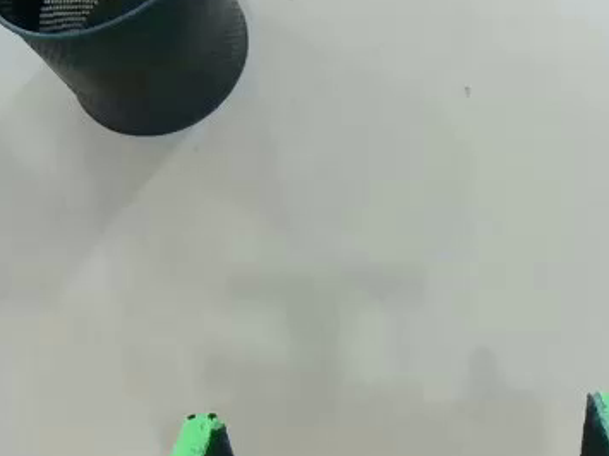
From the camera, how far is the spot at (503, 31)? It's 264 millimetres away.
From the spot at (403, 175), how far is the spot at (210, 122)? Close to 84 millimetres.
Report the depth value at the spot at (38, 213). Roughly 252 millimetres from the viewpoint.
Along the viewing direction, how far away is the spot at (403, 175)? It's roughly 253 millimetres from the lens.
How far back from the lens is the spot at (530, 35)? Somewhere near 264 millimetres.
Would you say the spot at (210, 122) sits under 600 millimetres away from the camera? Yes.
Distance from camera to the spot at (342, 204): does it exceed 180 millimetres? Yes.
